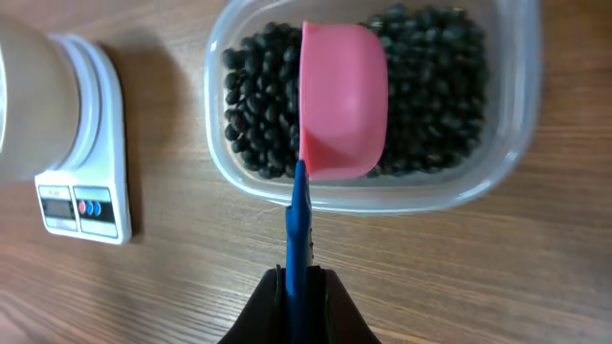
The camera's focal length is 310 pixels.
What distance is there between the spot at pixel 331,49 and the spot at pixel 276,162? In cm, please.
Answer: It's about 6.9 centimeters.
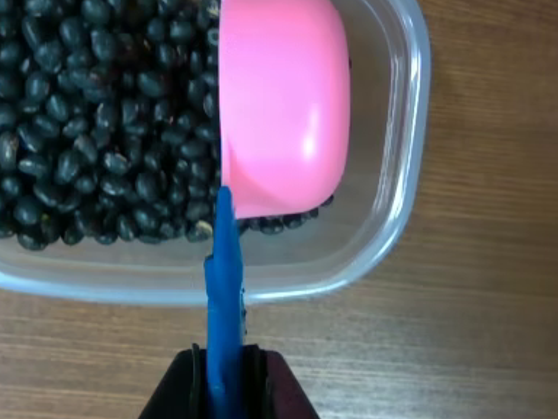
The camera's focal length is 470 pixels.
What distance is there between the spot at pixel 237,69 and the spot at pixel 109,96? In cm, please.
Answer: It's about 4.7 centimeters.
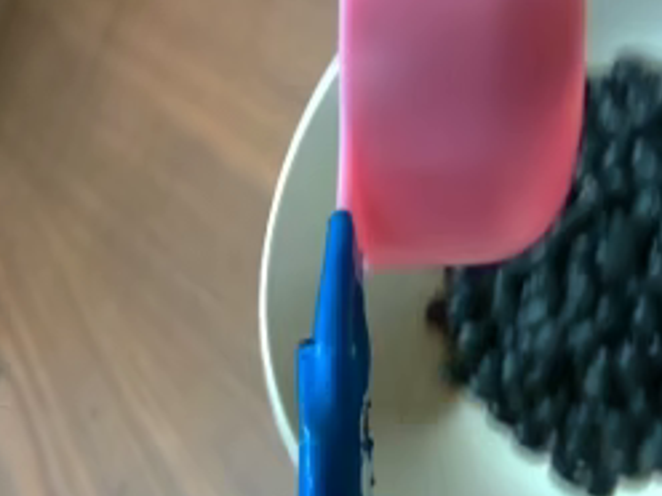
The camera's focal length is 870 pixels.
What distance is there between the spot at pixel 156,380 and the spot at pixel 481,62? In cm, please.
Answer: It's about 39.3 centimeters.
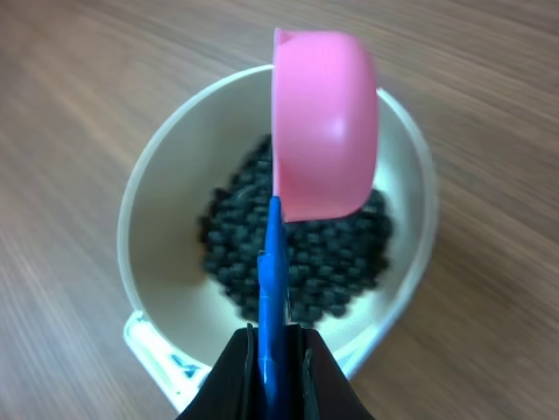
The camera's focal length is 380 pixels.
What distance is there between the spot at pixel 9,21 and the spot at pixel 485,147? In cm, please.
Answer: It's about 67.0 centimeters.
